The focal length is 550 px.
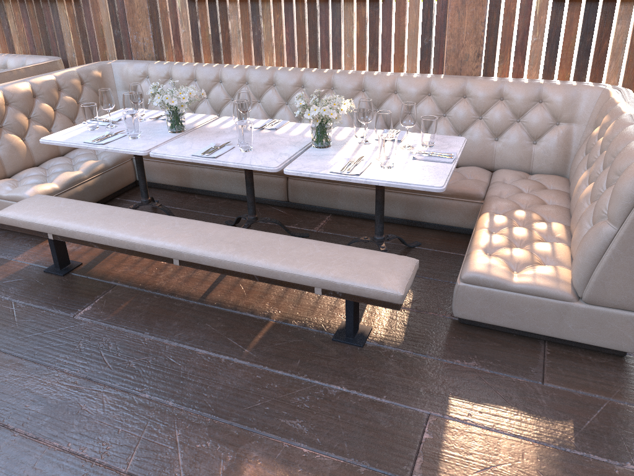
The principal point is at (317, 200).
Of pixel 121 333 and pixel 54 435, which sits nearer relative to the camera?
pixel 54 435

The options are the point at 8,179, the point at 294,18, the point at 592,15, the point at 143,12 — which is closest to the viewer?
the point at 592,15

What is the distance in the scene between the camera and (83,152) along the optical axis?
4.22 metres

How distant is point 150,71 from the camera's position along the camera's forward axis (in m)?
4.60

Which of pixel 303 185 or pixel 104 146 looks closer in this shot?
pixel 104 146

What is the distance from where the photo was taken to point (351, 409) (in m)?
2.14

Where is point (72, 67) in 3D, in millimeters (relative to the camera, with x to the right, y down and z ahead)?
(-1994, -1086, 4473)

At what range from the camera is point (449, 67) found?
386 centimetres

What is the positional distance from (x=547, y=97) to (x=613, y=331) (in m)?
1.70

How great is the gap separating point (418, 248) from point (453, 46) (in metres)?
1.47

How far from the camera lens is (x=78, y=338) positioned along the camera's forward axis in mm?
2603

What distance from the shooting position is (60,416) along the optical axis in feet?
7.07

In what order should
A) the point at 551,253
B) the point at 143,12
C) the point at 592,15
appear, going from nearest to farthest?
the point at 551,253 < the point at 592,15 < the point at 143,12

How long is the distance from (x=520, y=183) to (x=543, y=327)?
1207mm

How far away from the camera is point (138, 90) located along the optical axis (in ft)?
11.5

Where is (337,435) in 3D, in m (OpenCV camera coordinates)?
(0.08, 0.87, 2.03)

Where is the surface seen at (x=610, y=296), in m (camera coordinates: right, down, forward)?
(1.21, 0.39, 2.26)

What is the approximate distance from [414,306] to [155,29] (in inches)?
131

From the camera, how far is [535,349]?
2.44 m

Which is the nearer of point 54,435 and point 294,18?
point 54,435

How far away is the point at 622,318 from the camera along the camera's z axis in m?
2.28

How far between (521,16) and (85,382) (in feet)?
10.8

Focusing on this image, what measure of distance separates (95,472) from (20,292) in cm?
144
